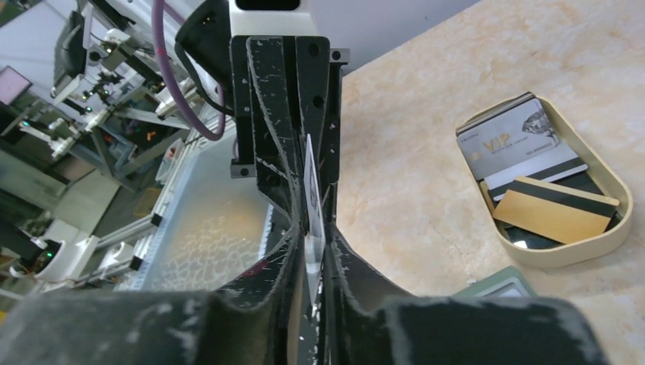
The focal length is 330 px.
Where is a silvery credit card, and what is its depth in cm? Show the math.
Pixel: (516, 136)
Endpoints: (496, 115), (518, 163)
Size in pixels = √((518 − 496)² + (163 − 115)²) = 53 px
Physical size ≈ 5.7 cm
Depth = focal length × physical size ÷ size in pixels = 330 × 5.7 ÷ 53 = 35.5 cm
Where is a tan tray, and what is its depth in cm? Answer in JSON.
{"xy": [558, 256], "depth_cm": 26.6}
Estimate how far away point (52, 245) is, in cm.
87.1
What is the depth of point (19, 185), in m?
4.092
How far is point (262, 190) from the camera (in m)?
0.220
